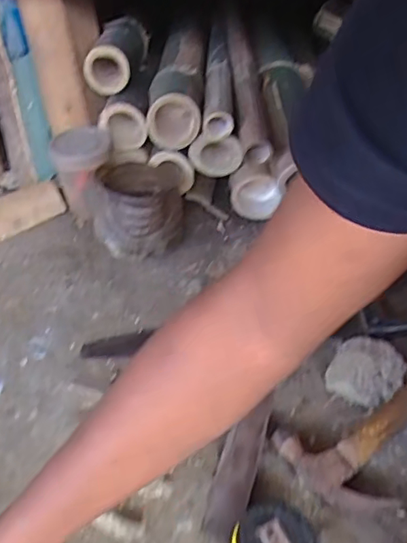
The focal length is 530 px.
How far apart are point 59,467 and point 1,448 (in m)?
0.333

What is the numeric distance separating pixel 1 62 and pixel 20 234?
0.307 m

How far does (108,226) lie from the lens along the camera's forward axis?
844 mm

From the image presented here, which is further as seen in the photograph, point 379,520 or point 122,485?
point 379,520

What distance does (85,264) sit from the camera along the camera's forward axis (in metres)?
0.884

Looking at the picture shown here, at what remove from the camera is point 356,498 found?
53.3 cm

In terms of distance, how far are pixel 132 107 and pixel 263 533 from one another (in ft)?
2.222

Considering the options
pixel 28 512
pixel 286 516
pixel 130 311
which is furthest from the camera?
pixel 130 311

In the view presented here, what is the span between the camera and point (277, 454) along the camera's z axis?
0.603 metres

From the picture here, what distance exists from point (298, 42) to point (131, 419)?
1.137 metres

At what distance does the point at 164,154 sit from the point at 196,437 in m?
0.647

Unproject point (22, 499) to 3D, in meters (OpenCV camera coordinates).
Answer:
(-0.116, 0.145, 0.341)

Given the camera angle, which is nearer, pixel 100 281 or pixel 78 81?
pixel 100 281

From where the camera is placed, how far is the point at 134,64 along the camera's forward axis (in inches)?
38.33

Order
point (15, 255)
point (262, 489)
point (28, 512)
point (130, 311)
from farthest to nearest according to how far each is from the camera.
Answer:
point (15, 255), point (130, 311), point (262, 489), point (28, 512)

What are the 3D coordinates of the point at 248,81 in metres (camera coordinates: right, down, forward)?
(0.079, -0.334, 0.916)

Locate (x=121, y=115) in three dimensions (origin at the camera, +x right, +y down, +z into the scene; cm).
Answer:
(-14.2, -27.2, 90.0)

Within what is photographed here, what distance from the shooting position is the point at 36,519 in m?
0.337

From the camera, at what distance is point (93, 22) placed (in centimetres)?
91.5

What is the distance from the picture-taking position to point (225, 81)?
0.900 metres

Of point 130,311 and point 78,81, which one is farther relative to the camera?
point 78,81

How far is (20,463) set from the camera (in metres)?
0.619

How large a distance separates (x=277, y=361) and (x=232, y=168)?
24.60 inches
